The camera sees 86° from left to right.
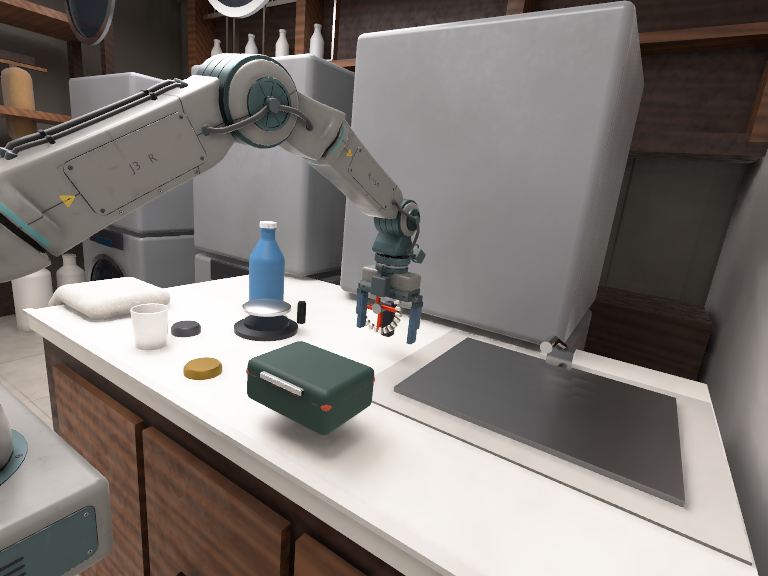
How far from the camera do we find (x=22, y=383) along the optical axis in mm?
2315

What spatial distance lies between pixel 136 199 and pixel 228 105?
0.14m

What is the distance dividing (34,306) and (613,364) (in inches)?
141.61

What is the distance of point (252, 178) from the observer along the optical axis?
1757 mm

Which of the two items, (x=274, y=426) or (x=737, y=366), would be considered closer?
(x=274, y=426)

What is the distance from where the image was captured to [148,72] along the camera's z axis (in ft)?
12.33

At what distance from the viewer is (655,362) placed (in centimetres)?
175.1

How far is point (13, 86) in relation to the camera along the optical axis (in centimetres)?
263.8

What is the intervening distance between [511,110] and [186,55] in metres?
4.00

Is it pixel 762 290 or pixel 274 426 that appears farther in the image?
pixel 762 290

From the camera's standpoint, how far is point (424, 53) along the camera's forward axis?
119.7 cm

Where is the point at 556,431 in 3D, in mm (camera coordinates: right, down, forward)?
(312, 259, 751)

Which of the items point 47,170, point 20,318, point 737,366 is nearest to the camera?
point 47,170

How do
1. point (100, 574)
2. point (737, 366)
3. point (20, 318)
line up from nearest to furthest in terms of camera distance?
1. point (100, 574)
2. point (737, 366)
3. point (20, 318)

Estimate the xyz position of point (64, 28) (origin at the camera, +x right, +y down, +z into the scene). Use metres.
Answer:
(-2.105, -1.710, 2.737)

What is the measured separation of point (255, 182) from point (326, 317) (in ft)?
2.61

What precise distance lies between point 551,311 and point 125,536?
118.9 cm

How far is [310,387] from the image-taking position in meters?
0.62

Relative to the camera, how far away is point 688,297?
2104 mm

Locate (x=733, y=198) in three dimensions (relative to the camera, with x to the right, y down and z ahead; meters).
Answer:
(1.640, -0.420, 1.949)

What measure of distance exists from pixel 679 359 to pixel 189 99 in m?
1.96

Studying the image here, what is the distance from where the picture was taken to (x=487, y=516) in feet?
1.84

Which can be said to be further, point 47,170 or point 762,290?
point 762,290
